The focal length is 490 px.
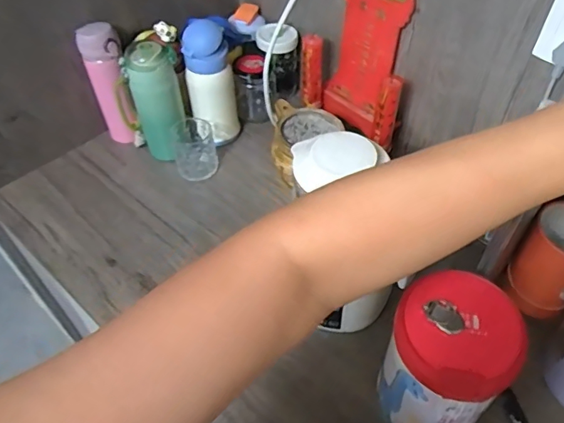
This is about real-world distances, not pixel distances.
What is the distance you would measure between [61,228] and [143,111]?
22.8 centimetres

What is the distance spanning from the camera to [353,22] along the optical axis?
0.81 meters

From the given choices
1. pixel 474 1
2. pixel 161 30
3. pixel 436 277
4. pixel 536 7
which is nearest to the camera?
pixel 436 277

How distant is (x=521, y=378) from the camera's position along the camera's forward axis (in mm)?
661

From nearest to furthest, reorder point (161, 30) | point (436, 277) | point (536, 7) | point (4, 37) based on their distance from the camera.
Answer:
point (436, 277), point (536, 7), point (4, 37), point (161, 30)

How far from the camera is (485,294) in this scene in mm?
485

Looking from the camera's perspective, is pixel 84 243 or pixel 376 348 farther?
pixel 84 243

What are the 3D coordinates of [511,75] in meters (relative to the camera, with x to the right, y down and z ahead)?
(0.336, -0.199, 0.665)

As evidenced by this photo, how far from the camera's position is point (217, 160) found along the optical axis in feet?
2.90

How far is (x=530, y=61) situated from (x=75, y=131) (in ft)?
2.55

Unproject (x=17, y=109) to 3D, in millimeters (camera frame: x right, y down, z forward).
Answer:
(-410, -163, 818)

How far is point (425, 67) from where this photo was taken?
78.0cm

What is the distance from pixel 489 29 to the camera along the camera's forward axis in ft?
2.14

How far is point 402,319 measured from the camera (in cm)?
47.5

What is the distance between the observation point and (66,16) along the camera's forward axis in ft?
2.59

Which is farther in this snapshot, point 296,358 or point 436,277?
point 296,358

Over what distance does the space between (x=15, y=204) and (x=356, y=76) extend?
2.029ft

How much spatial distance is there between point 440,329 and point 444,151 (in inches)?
10.10

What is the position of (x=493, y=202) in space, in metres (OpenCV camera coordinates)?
(0.122, -0.005, 0.267)

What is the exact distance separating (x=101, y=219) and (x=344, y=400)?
488mm

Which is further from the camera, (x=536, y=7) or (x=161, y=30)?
(x=161, y=30)

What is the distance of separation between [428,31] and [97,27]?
1.707ft

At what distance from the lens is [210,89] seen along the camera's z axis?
83.7 cm
